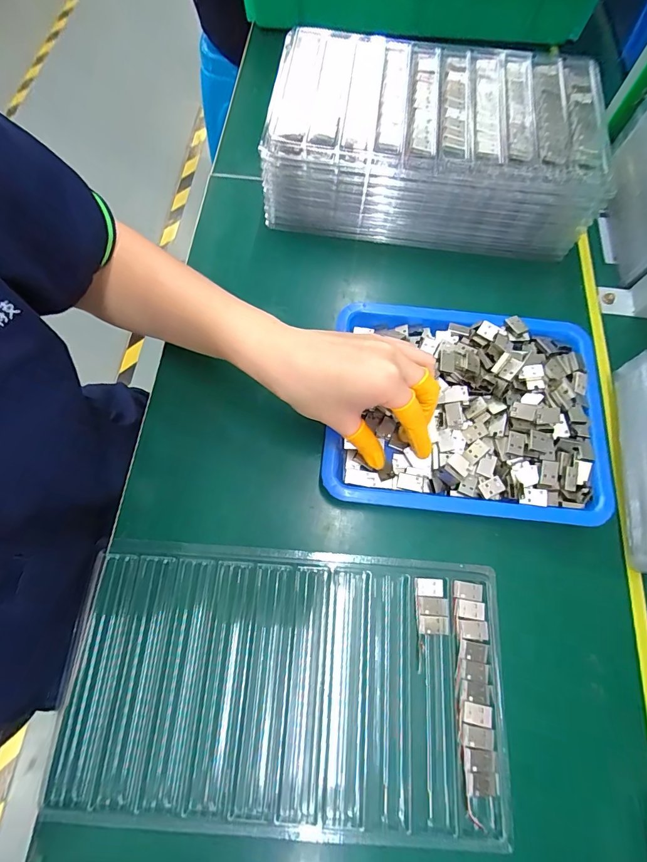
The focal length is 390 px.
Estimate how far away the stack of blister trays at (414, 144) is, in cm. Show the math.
Edge pixels: (263, 125), (610, 164)
Actual size ~ 35.0 cm
Size in the image = sqrt((610 - 263)**2 + (164 - 125)**2) = 349 px
Distance from the camera = focal length * actual size / size in the image = 390 * 35.0 / 349 = 39.1 cm
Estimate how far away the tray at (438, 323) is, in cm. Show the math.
Edge pixels: (325, 428), (606, 428)
Actual size ~ 22.6 cm
Size in the image = 606 - 325 = 281 px
Distance from the camera = focal length * actual size / size in the image = 390 * 22.6 / 281 = 31.4 cm
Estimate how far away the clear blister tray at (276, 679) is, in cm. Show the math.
Edge pixels: (68, 685), (503, 709)
Actual size ~ 29.4 cm
Size in the image = sqrt((503 - 68)**2 + (709 - 685)**2) = 436 px
Distance from the camera = focal length * actual size / size in the image = 390 * 29.4 / 436 = 26.3 cm
